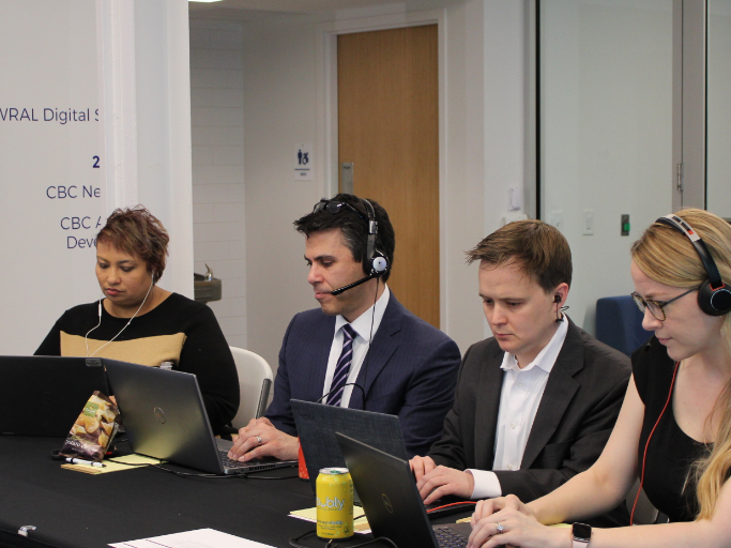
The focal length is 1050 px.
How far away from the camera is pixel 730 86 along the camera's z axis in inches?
170

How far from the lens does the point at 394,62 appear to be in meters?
5.86

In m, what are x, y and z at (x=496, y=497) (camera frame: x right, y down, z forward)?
(0.25, 0.42, 1.98)

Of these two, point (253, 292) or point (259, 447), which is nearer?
point (259, 447)

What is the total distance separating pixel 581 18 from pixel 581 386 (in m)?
3.47

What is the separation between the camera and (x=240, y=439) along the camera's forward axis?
2.39 metres

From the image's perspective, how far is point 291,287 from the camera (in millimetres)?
6328

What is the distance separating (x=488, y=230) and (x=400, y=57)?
115cm

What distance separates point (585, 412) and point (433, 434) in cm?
46

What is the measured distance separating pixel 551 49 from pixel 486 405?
11.6ft

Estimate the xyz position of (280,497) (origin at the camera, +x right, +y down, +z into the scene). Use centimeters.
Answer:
(-17, 45, 210)

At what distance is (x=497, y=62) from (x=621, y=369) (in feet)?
11.4

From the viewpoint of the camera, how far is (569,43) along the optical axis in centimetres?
531

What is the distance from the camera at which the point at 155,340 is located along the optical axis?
2948mm

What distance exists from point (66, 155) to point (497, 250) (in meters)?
2.63

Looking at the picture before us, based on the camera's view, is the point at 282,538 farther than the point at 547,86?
No

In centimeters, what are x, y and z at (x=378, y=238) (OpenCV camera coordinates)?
(3, -9, 261)

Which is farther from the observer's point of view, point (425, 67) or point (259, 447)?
point (425, 67)

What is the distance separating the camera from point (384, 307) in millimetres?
2578

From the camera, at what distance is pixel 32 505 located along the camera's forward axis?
2.05m

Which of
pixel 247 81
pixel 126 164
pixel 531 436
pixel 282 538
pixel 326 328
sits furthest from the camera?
pixel 247 81

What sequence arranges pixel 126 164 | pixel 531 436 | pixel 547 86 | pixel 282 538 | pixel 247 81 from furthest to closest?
pixel 247 81 > pixel 547 86 > pixel 126 164 > pixel 531 436 > pixel 282 538

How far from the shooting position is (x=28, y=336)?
425cm
